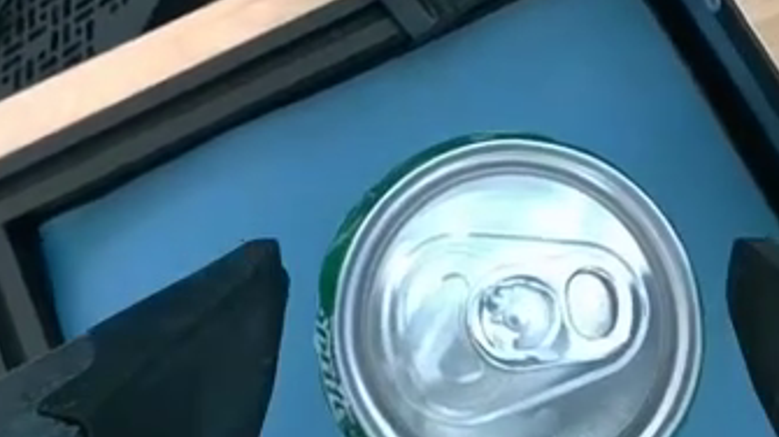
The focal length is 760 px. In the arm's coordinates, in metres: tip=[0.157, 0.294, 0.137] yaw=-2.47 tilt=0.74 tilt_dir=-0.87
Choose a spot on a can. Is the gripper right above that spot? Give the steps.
Can: at (517, 324)
Going straight down, the gripper lands at: (505, 279)
Offset right in the picture ≈ 0.001 m
Offset up in the picture ≈ -0.006 m
Picture right, in the arm's axes = (cos(yaw), sin(yaw)) = (cos(-2.47), sin(-2.47)) = (-0.783, -0.622)
Picture up, in the arm's axes = (-sin(yaw), cos(yaw)) = (0.622, -0.783)
Move = offset right × picture right + offset up × picture up = 0.001 × (-0.783, -0.622) + (-0.006) × (0.622, -0.783) = (-0.005, 0.004) m
Goal = tip + move = (0.157, 0.294) + (-0.005, 0.004) = (0.152, 0.298) m
Length of the move = √((-0.005)² + 0.004²) = 0.006 m
Lined up (within 0.02 m)? 0.006 < 0.02, so yes
